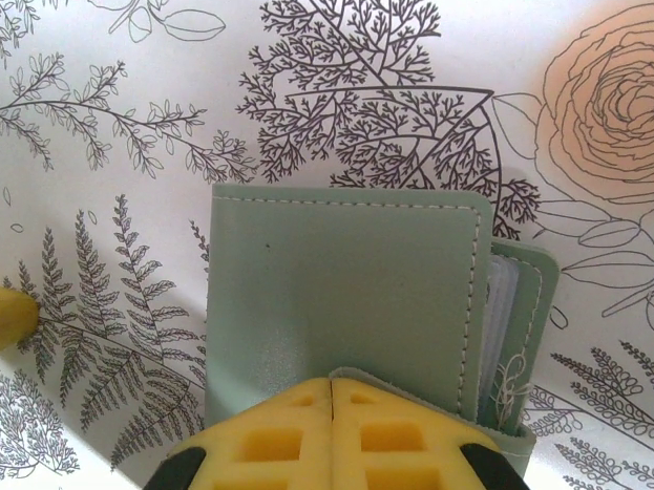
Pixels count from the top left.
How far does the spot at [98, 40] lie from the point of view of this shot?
0.12 metres
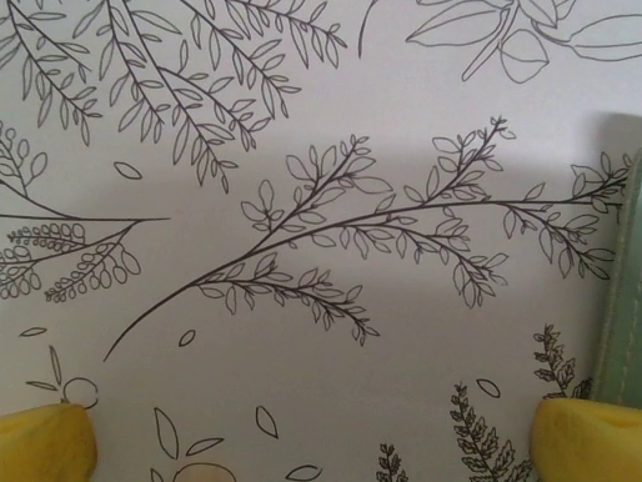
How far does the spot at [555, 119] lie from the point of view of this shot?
0.09 metres
